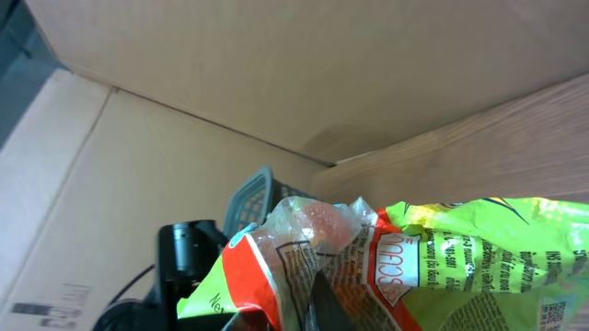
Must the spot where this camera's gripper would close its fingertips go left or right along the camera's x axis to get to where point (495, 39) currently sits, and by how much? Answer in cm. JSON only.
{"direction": "right", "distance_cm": 26.3}

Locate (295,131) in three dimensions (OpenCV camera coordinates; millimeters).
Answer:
(10, -83, 753)

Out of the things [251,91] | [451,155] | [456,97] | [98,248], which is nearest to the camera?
[456,97]

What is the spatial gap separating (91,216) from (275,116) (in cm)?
48.5

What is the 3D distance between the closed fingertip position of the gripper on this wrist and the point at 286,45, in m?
0.436

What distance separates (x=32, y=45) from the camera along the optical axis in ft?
3.510

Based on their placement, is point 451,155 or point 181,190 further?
point 181,190

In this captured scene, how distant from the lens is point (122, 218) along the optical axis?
712mm

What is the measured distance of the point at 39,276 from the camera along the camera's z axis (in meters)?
0.624

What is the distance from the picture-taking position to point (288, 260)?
0.304 feet

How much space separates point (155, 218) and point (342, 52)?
593 mm

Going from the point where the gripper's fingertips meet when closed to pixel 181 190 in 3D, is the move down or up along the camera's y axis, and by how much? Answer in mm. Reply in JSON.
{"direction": "down", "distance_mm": 36}

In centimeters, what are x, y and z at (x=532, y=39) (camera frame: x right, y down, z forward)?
(30.3, -15.6, 37.3)

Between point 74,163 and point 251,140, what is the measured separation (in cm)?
44.4

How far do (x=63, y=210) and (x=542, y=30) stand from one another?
912 millimetres

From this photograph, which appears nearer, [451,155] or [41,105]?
[451,155]

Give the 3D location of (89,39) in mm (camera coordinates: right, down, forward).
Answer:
(-399, -246, 583)

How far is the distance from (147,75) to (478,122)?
2.222 ft

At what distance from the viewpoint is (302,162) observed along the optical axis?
0.955 metres

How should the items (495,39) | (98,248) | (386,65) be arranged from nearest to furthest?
(495,39) < (386,65) < (98,248)

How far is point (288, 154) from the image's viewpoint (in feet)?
3.078

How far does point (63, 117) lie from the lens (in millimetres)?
705

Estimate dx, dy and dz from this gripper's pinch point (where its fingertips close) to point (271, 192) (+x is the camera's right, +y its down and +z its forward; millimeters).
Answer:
(-38, 21, 484)

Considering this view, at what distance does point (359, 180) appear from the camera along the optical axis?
0.781m

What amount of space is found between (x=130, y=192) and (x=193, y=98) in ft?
0.914

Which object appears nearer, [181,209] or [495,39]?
[495,39]

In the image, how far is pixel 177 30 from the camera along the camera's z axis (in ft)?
1.660
